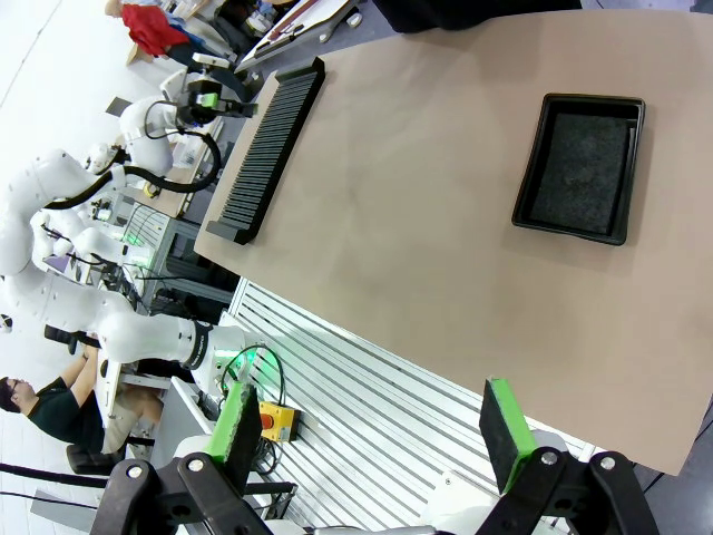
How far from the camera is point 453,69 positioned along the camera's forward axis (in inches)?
23.99

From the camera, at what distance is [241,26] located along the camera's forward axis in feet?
10.424

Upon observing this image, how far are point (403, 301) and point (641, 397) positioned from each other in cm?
33.8

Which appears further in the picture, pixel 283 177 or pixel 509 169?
pixel 283 177

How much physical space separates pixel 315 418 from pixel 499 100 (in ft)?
2.298

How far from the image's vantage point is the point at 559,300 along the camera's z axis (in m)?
0.409

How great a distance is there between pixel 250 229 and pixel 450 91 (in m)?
0.509

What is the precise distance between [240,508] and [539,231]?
0.456m

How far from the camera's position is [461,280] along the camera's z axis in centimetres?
50.4

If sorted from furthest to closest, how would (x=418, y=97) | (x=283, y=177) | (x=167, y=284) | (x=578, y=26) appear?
(x=167, y=284)
(x=283, y=177)
(x=418, y=97)
(x=578, y=26)

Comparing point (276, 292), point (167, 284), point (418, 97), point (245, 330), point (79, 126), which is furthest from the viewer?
point (79, 126)

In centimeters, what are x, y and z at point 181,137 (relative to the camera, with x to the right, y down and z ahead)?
(-98.9, -77.3, 199.6)

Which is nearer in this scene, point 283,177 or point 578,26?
point 578,26

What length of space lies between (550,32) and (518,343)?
0.475 metres

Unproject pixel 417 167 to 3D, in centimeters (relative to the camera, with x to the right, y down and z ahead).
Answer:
(9.2, -17.0, 60.9)

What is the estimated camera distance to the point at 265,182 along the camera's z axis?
0.873 meters

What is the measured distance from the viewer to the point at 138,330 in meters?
0.807

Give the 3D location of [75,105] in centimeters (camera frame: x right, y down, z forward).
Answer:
(-321.5, -193.9, 343.7)

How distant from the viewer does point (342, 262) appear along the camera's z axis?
2.184 ft

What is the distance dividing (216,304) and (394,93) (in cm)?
222.6

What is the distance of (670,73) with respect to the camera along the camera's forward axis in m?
0.351

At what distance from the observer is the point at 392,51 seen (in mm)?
739

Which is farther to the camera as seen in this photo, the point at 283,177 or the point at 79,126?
the point at 79,126
